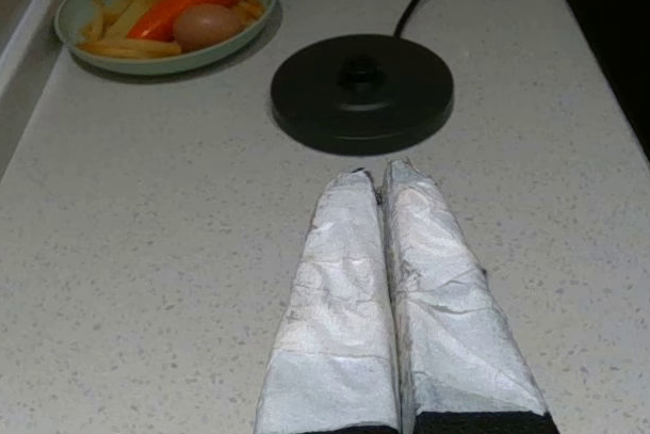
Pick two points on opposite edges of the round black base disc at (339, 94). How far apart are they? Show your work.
Actual span ≈ 13.4 cm
Endpoints: (271, 94), (452, 94)
Apparent span = 452 − 271 = 181 px
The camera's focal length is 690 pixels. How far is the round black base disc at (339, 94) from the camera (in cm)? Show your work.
Depth = focal length × actual span ÷ apparent span = 690 × 13.4 ÷ 181 = 51.1 cm
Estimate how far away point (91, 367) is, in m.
0.381
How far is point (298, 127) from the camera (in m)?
0.496
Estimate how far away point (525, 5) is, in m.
0.602
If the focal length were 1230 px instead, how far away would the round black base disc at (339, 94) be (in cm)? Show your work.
Depth = focal length × actual span ÷ apparent span = 1230 × 13.4 ÷ 181 = 91.1 cm
